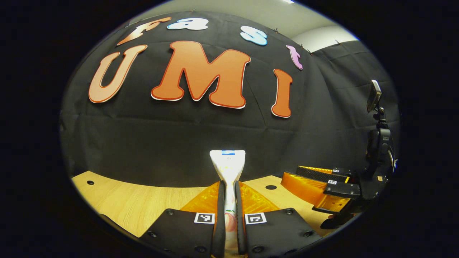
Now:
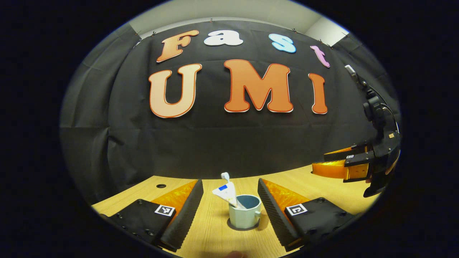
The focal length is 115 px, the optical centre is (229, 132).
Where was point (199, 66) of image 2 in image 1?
[144, 46]
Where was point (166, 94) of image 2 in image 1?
[104, 76]
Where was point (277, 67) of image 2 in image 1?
[235, 54]
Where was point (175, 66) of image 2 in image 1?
[126, 48]
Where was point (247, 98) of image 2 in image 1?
[183, 84]
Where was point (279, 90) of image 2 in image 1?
[230, 79]
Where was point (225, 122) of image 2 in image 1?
[151, 113]
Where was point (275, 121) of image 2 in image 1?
[218, 119]
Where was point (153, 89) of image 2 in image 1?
[98, 71]
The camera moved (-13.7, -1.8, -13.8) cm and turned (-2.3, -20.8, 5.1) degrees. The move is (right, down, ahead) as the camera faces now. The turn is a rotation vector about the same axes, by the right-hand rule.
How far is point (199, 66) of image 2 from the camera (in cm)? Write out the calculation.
Match in image 1: (144, 46)
Lens distortion: too large to triangulate
Depth ≈ 48.9 cm
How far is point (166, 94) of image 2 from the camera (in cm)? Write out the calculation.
Match in image 1: (104, 76)
Lens distortion: too large to triangulate
Depth ≈ 49.2 cm
